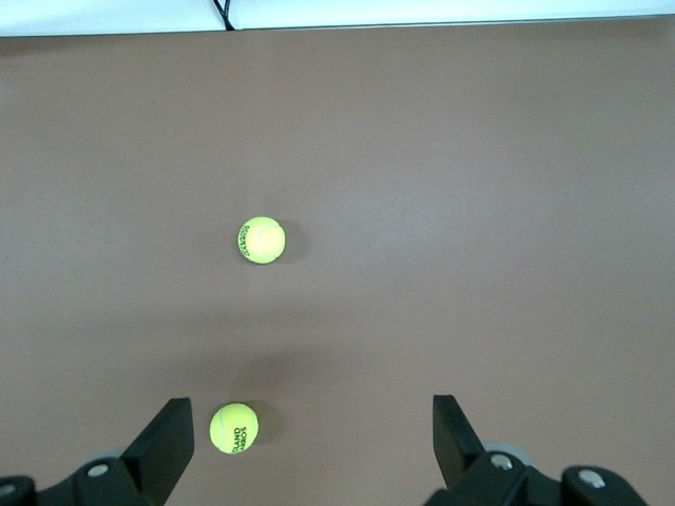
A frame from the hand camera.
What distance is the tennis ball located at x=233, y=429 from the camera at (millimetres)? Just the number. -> 560
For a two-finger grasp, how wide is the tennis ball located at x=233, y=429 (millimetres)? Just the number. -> 65
